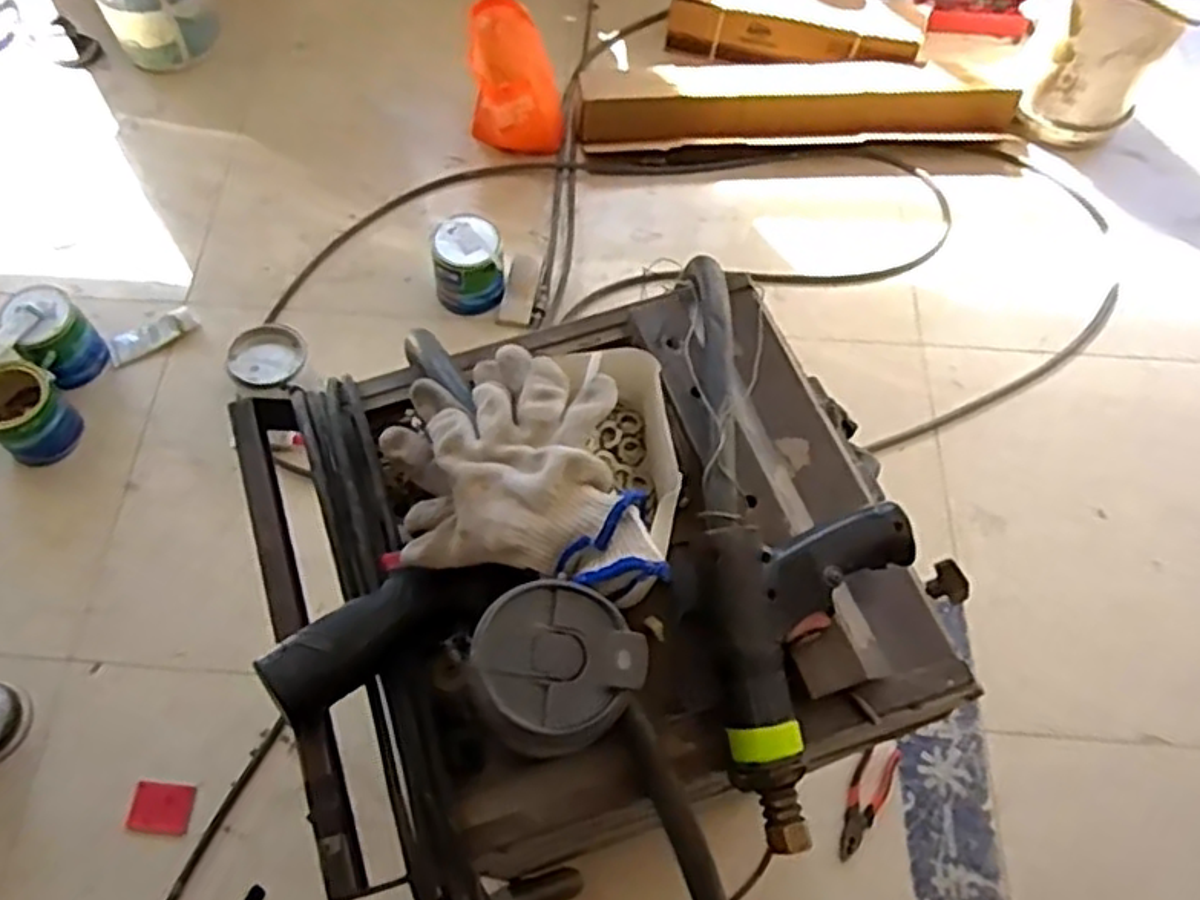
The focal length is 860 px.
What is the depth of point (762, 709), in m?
0.532
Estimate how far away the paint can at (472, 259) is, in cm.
186.0
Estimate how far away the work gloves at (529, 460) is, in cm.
57.5
